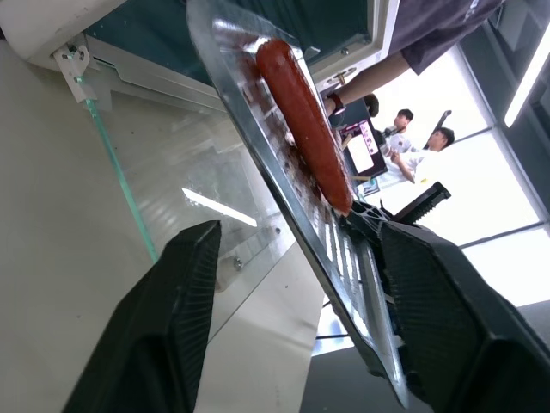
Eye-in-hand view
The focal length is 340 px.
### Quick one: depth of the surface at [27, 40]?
15.3 centimeters.

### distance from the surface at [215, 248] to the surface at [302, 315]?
30.1 centimeters.

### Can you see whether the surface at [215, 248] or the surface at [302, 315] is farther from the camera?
The surface at [302, 315].

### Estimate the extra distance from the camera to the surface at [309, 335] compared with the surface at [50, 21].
22.8 centimeters.

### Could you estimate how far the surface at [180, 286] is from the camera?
7.0 centimeters.

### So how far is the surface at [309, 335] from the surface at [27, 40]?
34.8 centimeters.

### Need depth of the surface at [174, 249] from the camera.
8.2 centimeters.

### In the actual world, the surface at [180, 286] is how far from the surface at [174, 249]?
1.4 centimeters.

